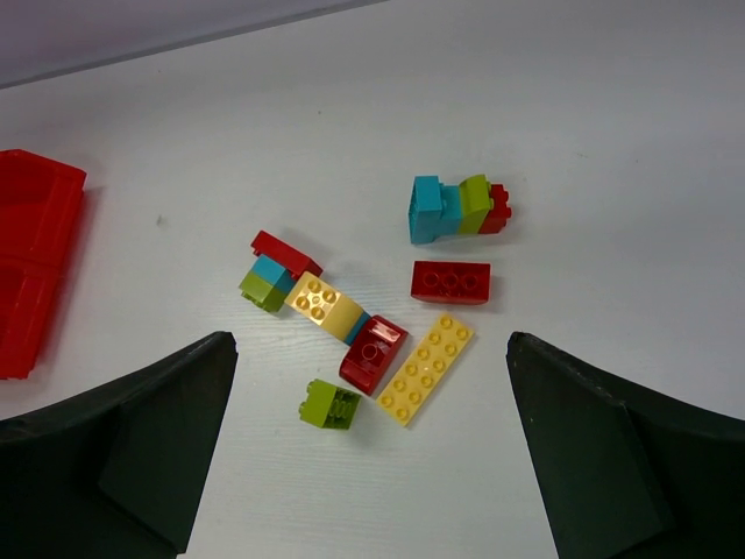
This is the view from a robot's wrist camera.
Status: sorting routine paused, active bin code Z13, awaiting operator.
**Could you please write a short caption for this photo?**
Colourful toy bricks lie scattered on a white surface between two dark gripper fingers.

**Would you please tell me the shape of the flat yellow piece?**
It is a long, thin rectangle with two rows of round studs.

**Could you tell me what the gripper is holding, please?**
Nothing; it's empty.

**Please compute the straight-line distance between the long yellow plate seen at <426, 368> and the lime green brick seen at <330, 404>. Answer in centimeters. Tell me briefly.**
roughly 8.6 cm

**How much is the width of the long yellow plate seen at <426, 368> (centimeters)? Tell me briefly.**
3.1 cm wide.

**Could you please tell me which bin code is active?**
Z13

